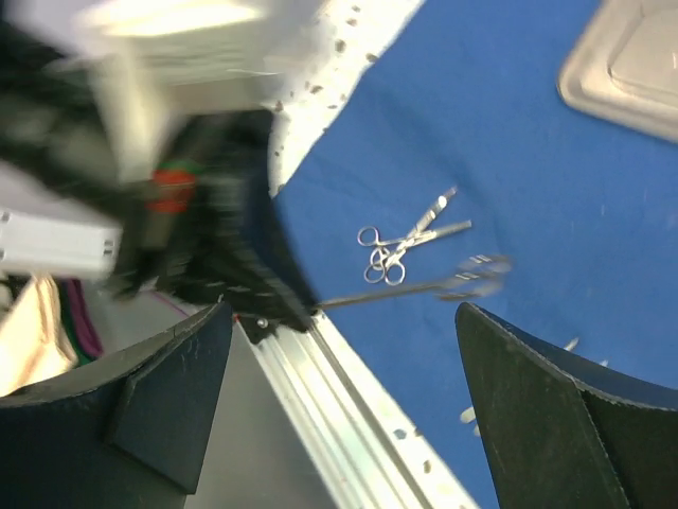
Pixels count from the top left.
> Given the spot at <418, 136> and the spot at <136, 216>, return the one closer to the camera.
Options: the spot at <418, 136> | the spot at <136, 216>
the spot at <136, 216>
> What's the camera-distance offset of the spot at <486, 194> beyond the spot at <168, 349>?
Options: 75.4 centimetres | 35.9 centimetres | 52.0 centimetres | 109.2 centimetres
35.9 centimetres
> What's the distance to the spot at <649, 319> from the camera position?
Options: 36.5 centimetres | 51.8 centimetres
36.5 centimetres
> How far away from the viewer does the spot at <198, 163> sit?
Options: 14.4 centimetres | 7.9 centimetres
14.4 centimetres
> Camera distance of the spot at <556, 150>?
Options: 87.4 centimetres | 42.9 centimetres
42.9 centimetres
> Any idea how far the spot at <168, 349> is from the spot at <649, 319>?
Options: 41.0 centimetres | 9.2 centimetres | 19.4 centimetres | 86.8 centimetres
41.0 centimetres
